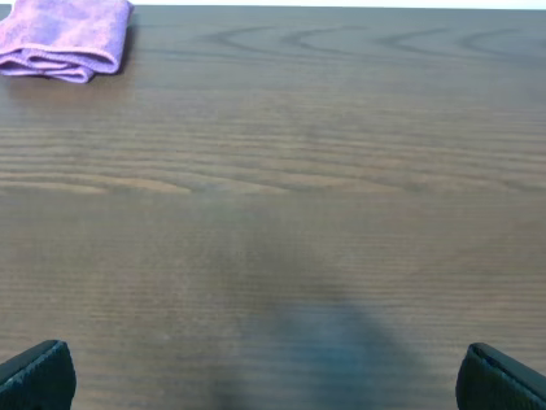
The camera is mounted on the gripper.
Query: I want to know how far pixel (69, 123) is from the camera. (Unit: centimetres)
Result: 36.3 centimeters.
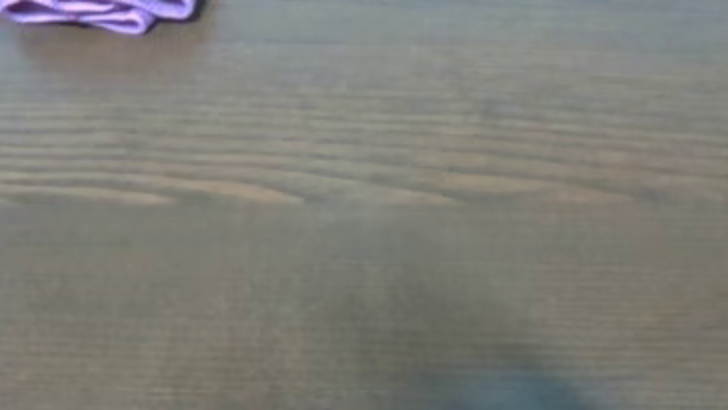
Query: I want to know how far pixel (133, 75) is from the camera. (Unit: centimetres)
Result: 39.8 centimeters.
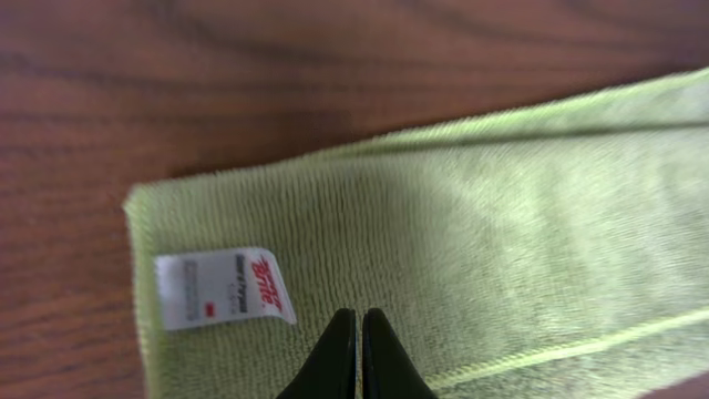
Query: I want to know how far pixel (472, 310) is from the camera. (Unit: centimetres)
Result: 12.7 centimeters.
